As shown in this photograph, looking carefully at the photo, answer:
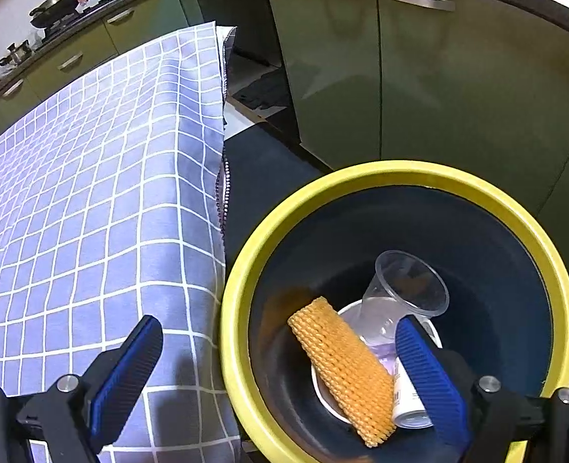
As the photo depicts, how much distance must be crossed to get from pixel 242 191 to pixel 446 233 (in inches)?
39.26

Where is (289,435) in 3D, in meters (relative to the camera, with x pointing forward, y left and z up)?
(0.144, -0.003, -0.112)

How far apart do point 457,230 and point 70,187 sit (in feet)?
1.08

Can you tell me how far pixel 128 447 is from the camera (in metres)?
0.10

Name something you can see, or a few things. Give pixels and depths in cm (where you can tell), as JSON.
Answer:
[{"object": "yellow-rimmed dark bin", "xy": [383, 173], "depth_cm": 22.5}, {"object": "small white bottle", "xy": [405, 402], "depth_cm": 21.0}, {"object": "orange foam net", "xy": [343, 371]}, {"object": "clear cup", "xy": [408, 295]}]

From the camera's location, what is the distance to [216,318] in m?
0.17

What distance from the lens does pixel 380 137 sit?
71.4 centimetres

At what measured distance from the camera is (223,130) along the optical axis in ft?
0.91

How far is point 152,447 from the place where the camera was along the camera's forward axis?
99 mm

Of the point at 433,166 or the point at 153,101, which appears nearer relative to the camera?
the point at 433,166

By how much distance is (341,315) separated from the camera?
0.30 meters

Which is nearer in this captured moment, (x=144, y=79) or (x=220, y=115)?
(x=220, y=115)

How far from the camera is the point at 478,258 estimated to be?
21.8 cm

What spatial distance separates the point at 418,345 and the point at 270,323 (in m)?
0.15

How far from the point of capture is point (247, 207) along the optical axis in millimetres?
1121

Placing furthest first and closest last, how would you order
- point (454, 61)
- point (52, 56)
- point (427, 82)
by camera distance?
1. point (52, 56)
2. point (427, 82)
3. point (454, 61)

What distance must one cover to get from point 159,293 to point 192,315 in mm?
20

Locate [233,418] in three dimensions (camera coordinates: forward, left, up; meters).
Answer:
(0.144, 0.027, -0.100)
